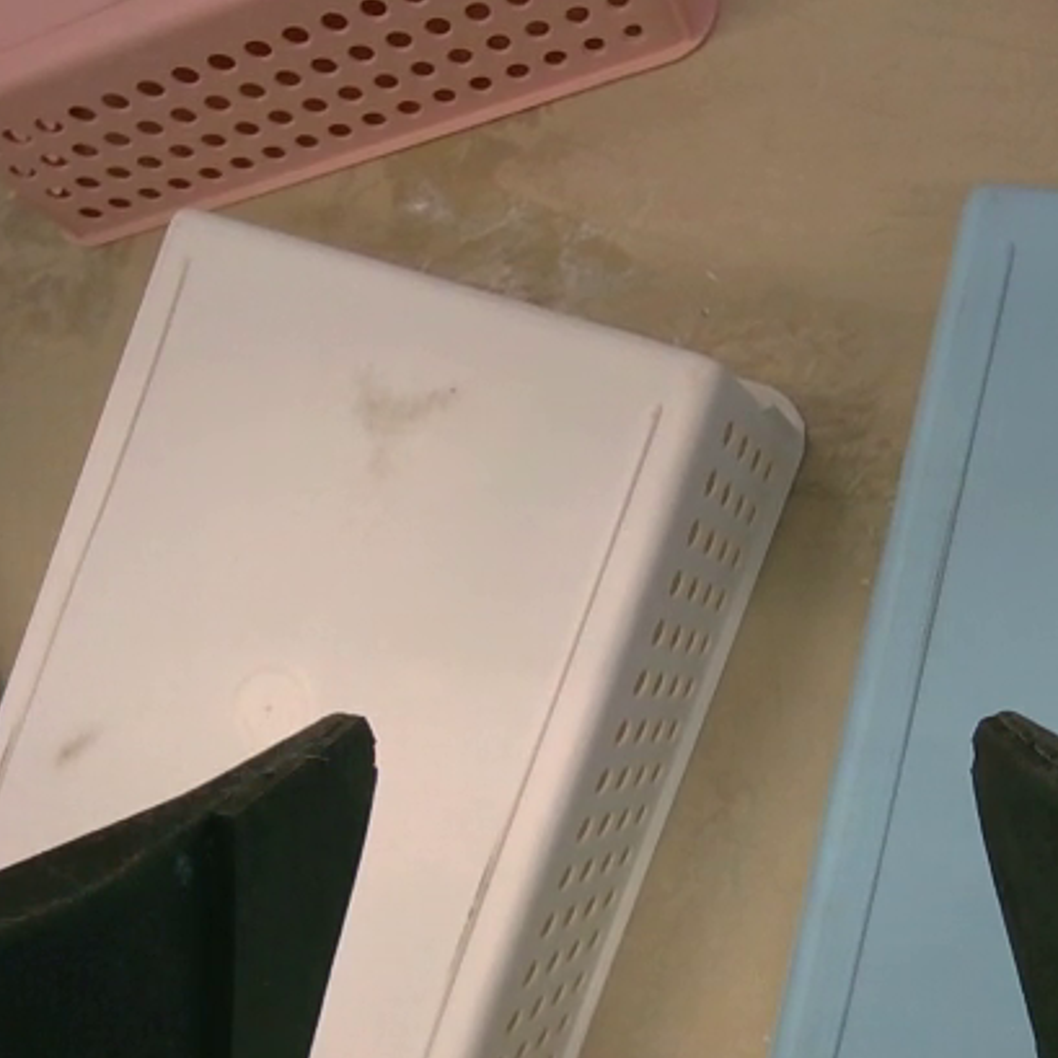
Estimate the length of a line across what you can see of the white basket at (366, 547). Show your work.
True size: about 21.2 cm
Edges: (26, 633), (653, 855)
Apparent size = sqrt((653 - 26)^2 + (855 - 633)^2) = 665 px
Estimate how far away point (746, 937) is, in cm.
33.4
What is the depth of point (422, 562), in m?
0.280
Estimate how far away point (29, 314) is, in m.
0.437
